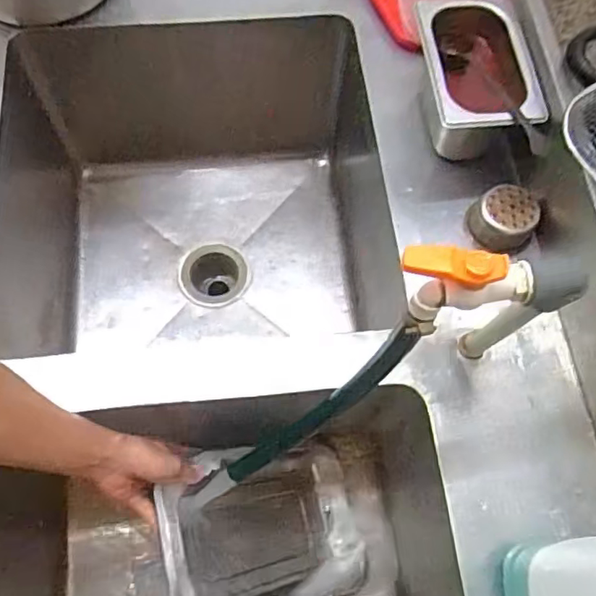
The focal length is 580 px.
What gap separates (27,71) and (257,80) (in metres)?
0.339

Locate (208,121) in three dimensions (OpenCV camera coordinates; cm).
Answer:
(-15.1, -29.8, 97.7)

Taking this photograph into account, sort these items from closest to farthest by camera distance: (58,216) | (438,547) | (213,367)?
(438,547), (213,367), (58,216)

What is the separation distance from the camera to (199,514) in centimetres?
69.4

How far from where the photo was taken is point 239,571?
693mm

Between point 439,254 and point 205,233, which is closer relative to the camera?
point 439,254

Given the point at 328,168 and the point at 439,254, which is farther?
the point at 328,168

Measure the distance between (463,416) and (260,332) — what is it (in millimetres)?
420

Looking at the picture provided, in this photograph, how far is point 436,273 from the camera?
36.2 centimetres

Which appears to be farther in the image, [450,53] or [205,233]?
[205,233]

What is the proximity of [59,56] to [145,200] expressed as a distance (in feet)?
0.876

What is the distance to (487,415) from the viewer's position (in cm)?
58.4

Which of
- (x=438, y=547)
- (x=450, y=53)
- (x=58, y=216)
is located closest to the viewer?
(x=450, y=53)

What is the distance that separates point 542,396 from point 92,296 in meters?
0.691

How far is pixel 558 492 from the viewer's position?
0.547 meters

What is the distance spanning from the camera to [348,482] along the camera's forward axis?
822 mm

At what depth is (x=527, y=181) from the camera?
24.43 inches

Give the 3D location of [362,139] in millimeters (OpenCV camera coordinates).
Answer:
(114, -279, 1030)

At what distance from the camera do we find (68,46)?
0.804m

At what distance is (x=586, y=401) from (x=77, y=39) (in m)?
0.782

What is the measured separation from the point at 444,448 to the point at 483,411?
5.7 cm

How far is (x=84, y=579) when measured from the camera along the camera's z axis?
767mm

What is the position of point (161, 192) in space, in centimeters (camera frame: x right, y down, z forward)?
(-24.1, -18.6, 101.5)
